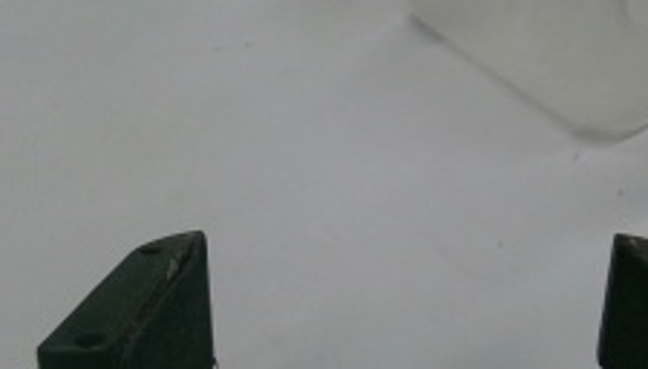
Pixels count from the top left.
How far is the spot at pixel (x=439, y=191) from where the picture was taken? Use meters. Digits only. 0.226
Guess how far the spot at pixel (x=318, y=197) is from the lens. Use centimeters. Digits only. 22.8
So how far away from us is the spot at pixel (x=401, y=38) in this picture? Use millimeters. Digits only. 296
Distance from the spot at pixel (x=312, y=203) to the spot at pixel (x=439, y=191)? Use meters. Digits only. 0.046
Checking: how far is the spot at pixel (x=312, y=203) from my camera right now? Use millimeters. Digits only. 226
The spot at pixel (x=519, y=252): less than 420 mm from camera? yes
